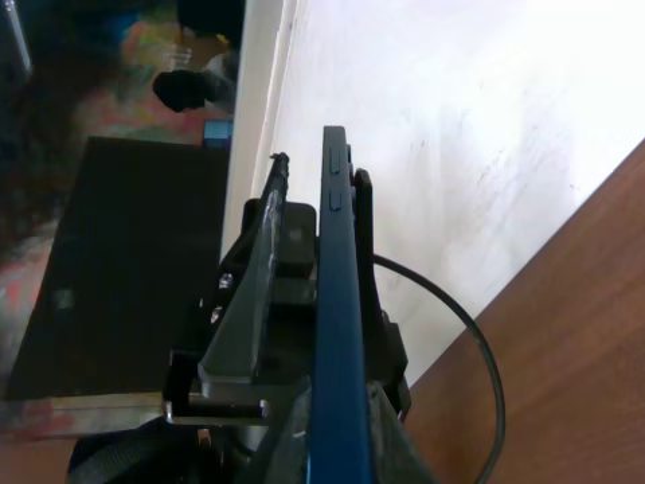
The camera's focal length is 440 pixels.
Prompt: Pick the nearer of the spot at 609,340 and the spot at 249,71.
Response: The spot at 249,71

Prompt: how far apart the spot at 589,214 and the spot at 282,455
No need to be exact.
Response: 518mm

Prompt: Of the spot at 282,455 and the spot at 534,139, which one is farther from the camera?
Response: The spot at 534,139

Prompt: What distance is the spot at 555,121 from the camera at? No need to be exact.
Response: 394mm

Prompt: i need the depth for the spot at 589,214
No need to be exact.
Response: 474mm

